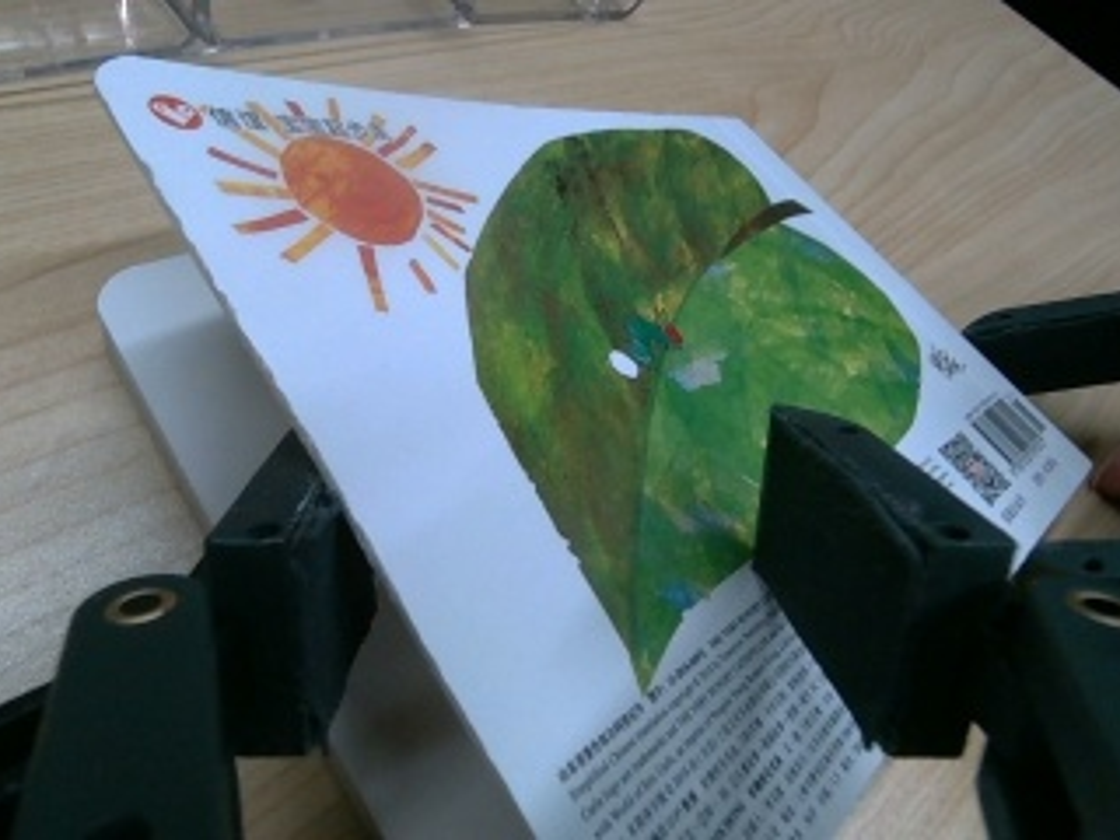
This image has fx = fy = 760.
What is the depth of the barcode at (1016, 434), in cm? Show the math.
Actual size: about 1.4 cm
Opposite edges: (992, 408), (1035, 454)
Apparent size = sqrt((1035 - 992)^2 + (454 - 408)^2) = 63 px
Distance from the camera = focal length * actual size / apparent size = 760 * 1.4 / 63 = 16.9 cm
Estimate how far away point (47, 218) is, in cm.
14.5
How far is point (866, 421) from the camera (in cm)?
14.3
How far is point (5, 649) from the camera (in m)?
0.104
